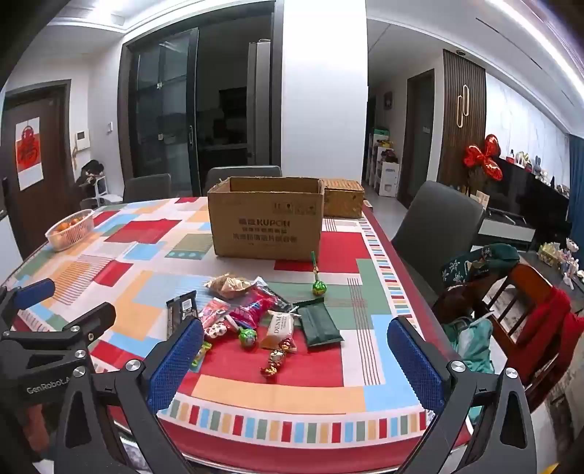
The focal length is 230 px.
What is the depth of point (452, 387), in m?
0.052
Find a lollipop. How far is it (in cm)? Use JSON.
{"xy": [318, 288], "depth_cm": 37.7}
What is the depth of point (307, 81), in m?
1.224
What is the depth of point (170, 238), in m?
0.573
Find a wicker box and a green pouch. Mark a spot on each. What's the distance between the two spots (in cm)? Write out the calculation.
Wicker box: at (343, 199), depth ≈ 67.8 cm
Green pouch: at (321, 325), depth ≈ 31.8 cm
Offset in the image plane ≈ 29.3 cm
Depth offset = 67.8 − 31.8 = 36.0 cm
Straight-line distance = √(offset in the image plane² + depth offset²) = √(29.3² + 36.0²) = 46.4 cm
